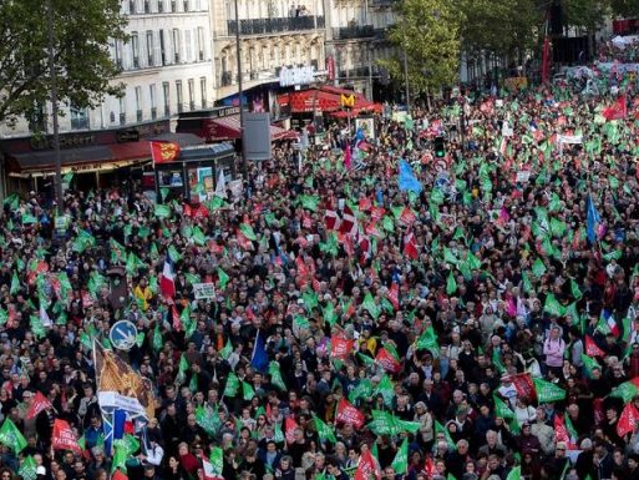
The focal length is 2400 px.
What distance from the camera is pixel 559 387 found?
26233mm

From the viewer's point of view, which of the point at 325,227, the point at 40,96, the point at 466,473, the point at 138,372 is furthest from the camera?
the point at 40,96

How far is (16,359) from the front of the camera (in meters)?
29.7

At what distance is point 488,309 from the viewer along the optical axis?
30.5m

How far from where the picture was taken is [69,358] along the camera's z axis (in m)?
30.1

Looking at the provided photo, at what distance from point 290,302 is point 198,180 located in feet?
80.2

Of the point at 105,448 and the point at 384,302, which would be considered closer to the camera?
the point at 105,448

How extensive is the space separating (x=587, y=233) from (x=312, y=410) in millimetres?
13852

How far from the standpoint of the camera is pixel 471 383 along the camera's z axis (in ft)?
86.0

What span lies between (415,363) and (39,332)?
673 centimetres

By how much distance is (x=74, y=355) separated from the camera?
30427 millimetres

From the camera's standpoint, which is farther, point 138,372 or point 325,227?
point 325,227

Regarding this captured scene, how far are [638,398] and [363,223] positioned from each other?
17217 mm

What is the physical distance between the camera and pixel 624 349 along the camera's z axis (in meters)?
28.5

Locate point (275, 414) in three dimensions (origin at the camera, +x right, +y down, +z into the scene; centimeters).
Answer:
(-46, 183, 2515)

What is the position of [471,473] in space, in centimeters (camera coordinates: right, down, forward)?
(142, 218, 2236)

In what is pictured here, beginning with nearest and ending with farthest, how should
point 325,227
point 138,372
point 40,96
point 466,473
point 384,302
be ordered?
point 466,473 < point 138,372 < point 384,302 < point 325,227 < point 40,96

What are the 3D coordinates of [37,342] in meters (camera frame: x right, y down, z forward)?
(-3.72, 1.35, 31.82)

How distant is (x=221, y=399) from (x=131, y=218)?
21259 mm

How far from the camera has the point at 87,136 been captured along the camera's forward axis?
232 feet

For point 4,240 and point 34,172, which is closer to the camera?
point 4,240

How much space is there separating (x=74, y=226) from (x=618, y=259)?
51.2 feet

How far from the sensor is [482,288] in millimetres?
32700
